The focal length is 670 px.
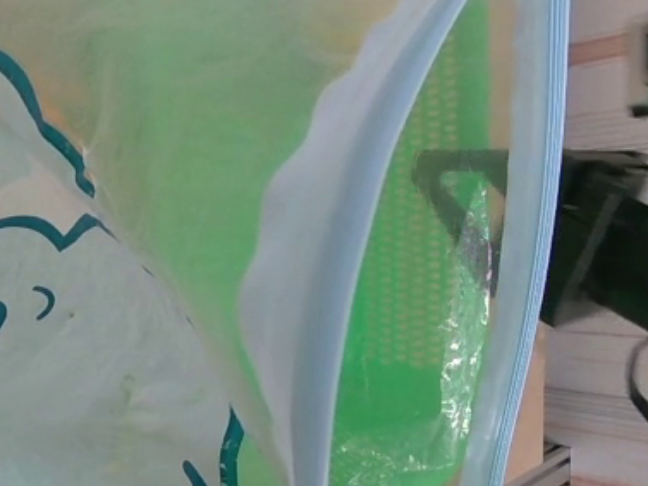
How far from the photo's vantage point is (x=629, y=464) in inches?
30.13

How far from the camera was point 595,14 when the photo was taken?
796 millimetres

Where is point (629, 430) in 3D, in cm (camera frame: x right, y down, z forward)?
(35.5, 21.7, 76.6)

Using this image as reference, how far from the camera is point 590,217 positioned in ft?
0.853

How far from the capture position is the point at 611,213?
262mm

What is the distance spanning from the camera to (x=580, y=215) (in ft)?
0.858

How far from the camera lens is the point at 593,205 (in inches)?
10.24

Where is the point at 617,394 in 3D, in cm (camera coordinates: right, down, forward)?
(34.3, 17.7, 77.5)

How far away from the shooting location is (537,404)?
740mm

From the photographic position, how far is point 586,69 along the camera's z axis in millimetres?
801

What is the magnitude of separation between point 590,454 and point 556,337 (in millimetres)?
146

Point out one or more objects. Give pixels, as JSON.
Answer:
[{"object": "pale blue zipper strip", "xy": [291, 332]}]
